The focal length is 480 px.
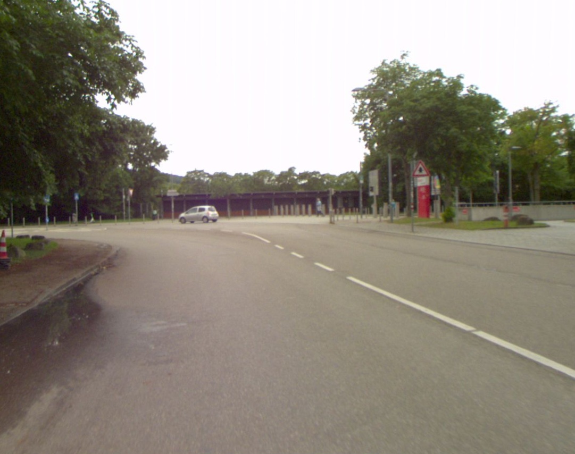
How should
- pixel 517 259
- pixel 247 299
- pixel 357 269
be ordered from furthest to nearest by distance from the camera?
pixel 517 259, pixel 357 269, pixel 247 299

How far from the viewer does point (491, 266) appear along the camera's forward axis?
12243mm

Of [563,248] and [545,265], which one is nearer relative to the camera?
[545,265]

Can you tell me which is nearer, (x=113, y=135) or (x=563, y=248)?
(x=563, y=248)

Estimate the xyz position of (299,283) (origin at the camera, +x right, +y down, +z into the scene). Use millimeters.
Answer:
(145, 1188, 10479)

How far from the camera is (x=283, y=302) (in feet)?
27.9

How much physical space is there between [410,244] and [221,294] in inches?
407

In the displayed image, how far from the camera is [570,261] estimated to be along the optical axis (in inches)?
513

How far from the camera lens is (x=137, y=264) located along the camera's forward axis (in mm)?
15077

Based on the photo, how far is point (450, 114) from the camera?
996 inches

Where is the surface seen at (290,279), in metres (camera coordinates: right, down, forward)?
(-0.05, 1.17, 11.03)

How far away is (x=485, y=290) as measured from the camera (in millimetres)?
9222

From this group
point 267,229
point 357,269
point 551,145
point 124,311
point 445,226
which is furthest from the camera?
point 551,145

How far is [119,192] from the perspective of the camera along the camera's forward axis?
5441 centimetres

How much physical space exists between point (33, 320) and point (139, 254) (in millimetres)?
10646

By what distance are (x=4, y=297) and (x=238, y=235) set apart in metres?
16.7

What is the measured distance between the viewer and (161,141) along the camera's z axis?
65.9 metres

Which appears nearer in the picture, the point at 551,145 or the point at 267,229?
the point at 267,229

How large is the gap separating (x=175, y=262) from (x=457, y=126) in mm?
16083

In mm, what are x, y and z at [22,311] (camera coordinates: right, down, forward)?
(-4720, 1504, 7896)

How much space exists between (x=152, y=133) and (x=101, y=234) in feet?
112

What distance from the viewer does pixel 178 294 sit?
31.4 ft

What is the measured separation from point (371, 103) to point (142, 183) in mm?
42326
